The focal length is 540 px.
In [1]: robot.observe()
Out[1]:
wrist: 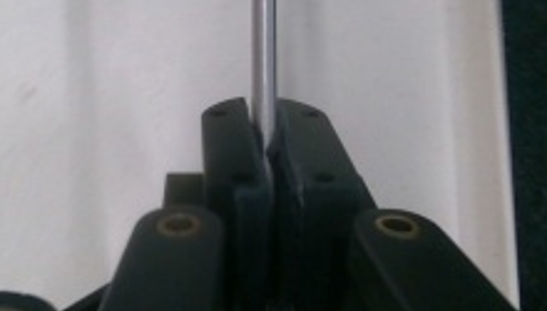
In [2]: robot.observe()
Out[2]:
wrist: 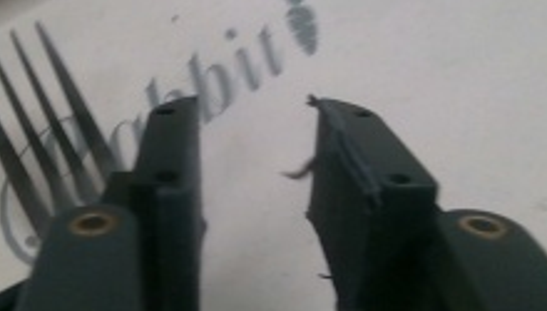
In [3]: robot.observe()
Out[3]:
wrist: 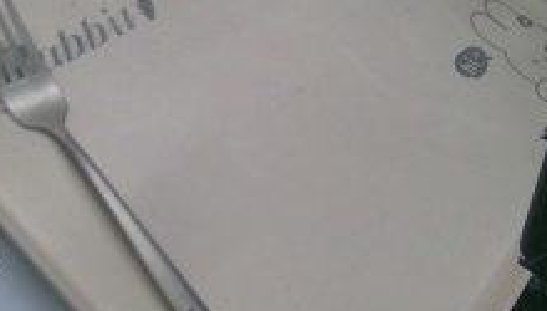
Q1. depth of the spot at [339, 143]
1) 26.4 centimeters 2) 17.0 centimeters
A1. 1

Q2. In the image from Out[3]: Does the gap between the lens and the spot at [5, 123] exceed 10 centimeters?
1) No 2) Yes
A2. 2

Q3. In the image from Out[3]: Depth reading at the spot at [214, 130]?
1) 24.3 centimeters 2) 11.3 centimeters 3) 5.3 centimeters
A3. 1

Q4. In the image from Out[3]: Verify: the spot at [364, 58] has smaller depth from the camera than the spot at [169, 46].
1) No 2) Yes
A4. 1

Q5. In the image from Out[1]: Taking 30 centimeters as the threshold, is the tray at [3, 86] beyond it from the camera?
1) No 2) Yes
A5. 1

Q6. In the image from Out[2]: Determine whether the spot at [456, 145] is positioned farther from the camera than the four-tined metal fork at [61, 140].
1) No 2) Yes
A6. 2

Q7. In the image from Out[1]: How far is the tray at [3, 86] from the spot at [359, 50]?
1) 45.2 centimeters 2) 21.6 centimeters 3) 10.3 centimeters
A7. 3

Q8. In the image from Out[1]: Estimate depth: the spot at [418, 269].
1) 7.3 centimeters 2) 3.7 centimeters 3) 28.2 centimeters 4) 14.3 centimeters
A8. 1

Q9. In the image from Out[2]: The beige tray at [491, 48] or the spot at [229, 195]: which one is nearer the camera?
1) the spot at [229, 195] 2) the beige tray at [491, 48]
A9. 1

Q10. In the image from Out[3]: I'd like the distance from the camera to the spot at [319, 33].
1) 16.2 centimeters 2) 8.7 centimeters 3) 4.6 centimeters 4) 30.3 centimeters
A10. 4

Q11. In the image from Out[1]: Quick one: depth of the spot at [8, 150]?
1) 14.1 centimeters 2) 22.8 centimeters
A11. 1

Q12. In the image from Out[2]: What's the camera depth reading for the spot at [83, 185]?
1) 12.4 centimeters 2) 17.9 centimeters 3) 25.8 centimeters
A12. 1

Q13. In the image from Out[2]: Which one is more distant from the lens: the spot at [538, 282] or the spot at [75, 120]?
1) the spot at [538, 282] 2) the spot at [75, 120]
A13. 2

